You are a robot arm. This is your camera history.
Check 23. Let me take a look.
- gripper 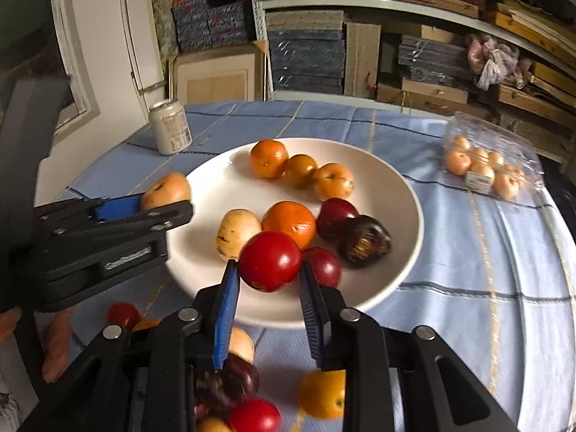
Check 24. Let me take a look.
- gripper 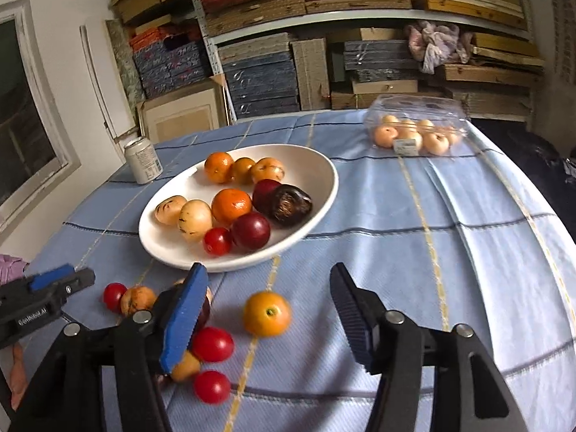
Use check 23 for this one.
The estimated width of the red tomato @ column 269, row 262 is 3.1 cm.
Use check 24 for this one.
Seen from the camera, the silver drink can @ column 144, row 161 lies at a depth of 46.0 cm.
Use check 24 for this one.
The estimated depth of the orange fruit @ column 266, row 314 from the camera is 16.6 cm.
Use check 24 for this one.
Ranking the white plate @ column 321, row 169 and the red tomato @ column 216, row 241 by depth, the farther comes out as the white plate.
